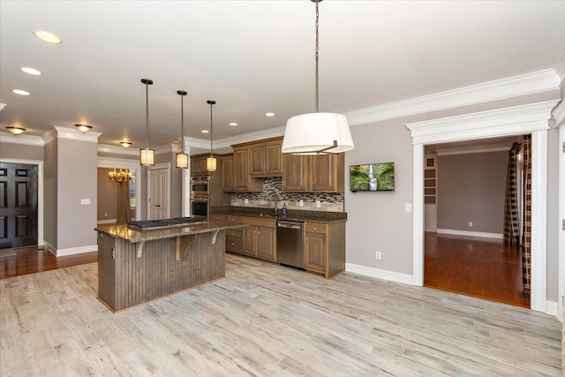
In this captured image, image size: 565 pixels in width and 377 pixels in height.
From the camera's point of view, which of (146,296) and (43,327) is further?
(146,296)

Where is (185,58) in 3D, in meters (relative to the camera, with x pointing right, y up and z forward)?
(-0.92, 1.24, 2.58)

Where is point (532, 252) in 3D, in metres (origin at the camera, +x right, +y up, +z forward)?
(2.80, -0.71, 3.03)

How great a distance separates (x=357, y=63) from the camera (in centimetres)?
266

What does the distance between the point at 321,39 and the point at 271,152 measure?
3022 mm

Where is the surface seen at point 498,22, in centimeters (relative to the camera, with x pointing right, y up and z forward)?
(162, 124, 203)

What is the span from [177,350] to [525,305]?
3.77 m

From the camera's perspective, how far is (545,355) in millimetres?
2221

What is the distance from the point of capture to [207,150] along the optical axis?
6926mm

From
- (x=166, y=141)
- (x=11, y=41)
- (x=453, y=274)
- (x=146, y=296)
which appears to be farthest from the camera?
(x=166, y=141)

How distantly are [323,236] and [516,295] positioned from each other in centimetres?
250

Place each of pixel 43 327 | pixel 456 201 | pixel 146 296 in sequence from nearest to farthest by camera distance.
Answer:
1. pixel 43 327
2. pixel 146 296
3. pixel 456 201

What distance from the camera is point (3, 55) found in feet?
8.14

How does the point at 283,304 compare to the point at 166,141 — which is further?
the point at 166,141

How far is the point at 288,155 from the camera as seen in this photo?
193 inches

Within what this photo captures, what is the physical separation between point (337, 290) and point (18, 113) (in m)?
5.65

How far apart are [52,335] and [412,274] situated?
4190 millimetres

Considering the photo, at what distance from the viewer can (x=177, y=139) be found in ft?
21.1

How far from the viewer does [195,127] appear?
5410 mm

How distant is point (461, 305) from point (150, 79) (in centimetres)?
441

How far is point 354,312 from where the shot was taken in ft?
9.86

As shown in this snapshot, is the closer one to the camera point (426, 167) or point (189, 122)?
point (189, 122)

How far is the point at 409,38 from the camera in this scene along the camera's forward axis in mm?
2229
